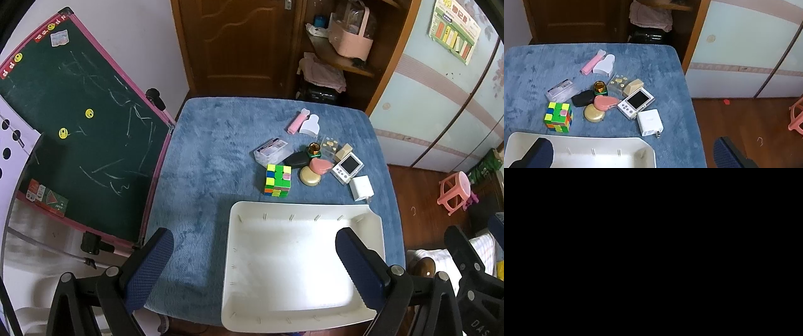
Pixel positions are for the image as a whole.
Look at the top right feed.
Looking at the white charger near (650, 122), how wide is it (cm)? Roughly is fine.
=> 6 cm
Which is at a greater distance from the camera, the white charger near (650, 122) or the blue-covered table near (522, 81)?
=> The blue-covered table
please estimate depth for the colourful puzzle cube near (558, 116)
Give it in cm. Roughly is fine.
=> 42 cm
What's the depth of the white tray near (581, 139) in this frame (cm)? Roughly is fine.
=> 36 cm
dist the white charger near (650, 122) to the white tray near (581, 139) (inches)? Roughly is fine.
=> 7 in
